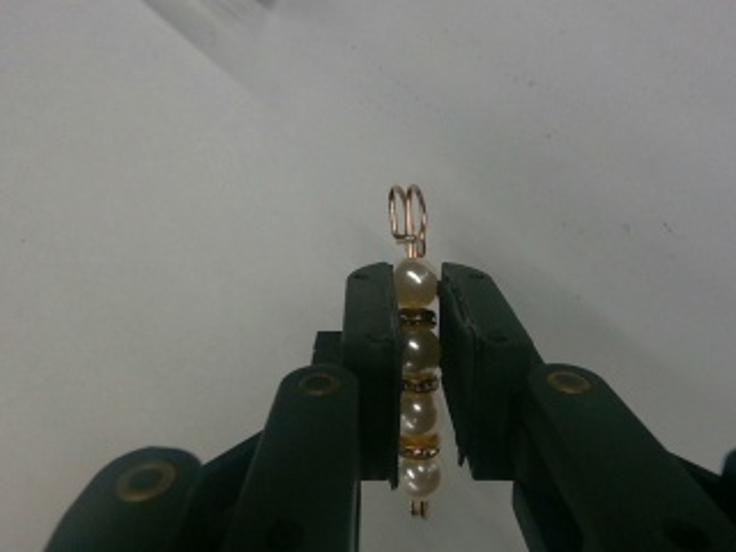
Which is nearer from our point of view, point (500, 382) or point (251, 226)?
point (500, 382)

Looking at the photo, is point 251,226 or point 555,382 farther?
point 251,226

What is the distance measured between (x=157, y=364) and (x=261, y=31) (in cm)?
11.6

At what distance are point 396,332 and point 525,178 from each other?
0.091 meters

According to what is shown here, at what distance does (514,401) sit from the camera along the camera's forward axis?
7.1cm

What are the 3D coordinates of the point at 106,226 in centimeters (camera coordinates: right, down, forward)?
(-8.8, -1.7, 16.9)

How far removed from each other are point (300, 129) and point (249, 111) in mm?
19

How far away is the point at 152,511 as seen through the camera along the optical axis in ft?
0.161

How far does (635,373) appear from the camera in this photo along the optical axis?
0.134 metres

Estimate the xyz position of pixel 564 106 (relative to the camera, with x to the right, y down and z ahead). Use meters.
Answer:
(0.059, -0.051, 0.148)

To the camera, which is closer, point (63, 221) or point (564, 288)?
point (564, 288)

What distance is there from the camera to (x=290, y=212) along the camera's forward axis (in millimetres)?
159

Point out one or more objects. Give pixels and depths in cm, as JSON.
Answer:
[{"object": "pearl bar pin", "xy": [415, 371], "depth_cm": 9.2}]

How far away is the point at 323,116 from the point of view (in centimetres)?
16.2

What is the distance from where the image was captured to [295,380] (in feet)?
0.232

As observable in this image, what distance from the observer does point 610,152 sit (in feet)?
0.473

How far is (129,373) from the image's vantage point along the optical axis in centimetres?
15.9

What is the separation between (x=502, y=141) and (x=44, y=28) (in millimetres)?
175
